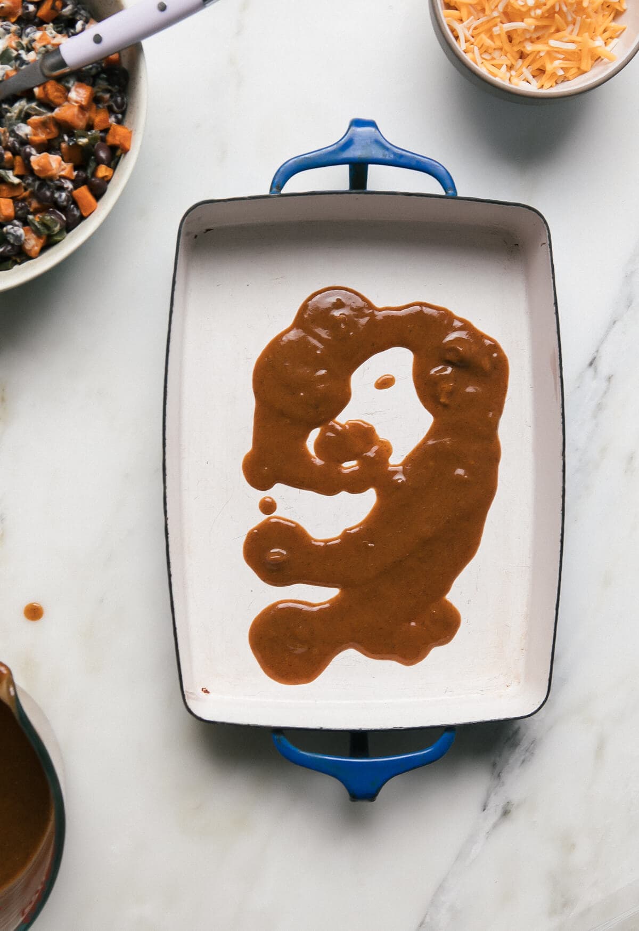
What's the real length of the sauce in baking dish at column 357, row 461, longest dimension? 25.0 cm or so.
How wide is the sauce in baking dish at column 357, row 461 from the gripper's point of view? Somewhere near 16.5 cm.
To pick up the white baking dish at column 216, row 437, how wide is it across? About 26.1 cm, judging by the image.
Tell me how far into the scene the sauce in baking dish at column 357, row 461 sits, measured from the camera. It's roughly 76.6 cm from the lens.
